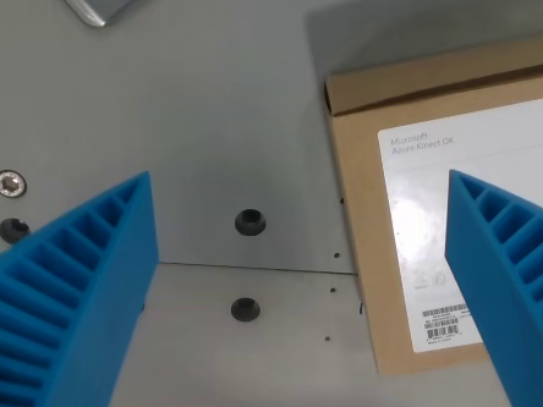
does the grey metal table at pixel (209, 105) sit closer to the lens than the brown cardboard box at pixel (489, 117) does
no
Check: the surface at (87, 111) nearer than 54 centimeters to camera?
yes
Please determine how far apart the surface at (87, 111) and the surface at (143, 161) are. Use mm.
Around 40 millimeters, point to point.
